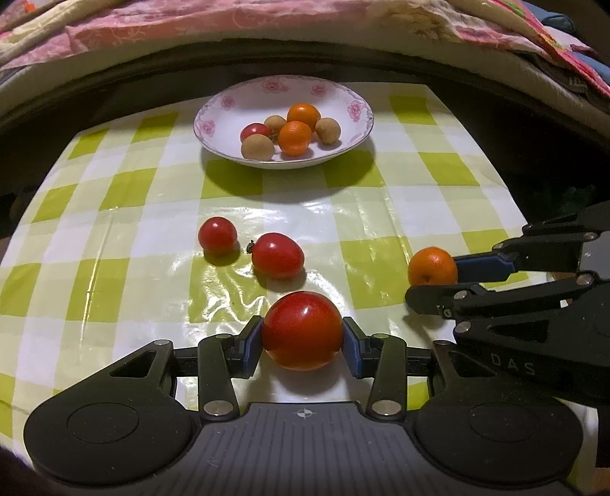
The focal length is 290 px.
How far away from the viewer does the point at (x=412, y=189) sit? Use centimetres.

Close to 24.9 cm.

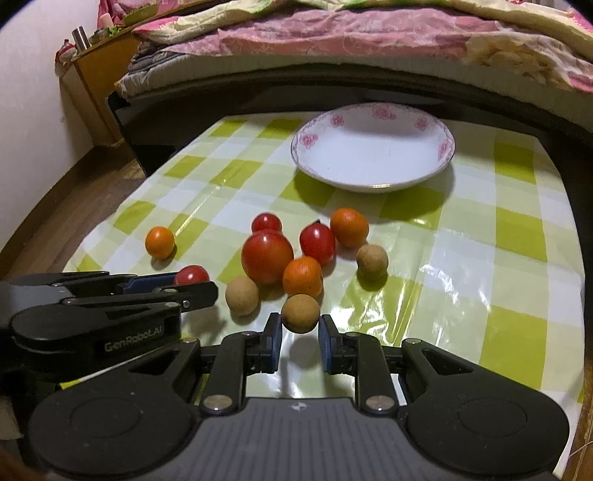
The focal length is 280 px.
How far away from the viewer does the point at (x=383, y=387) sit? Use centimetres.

Close to 6.3 cm.

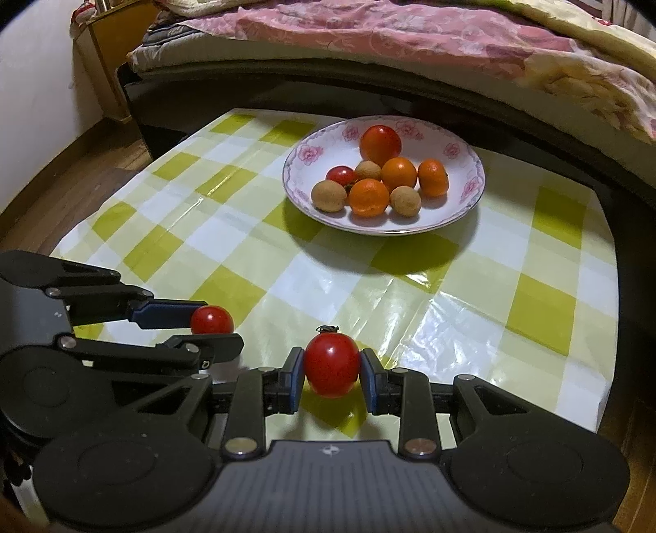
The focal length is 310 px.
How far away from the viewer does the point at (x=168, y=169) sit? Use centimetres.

Close to 35.3 cm.

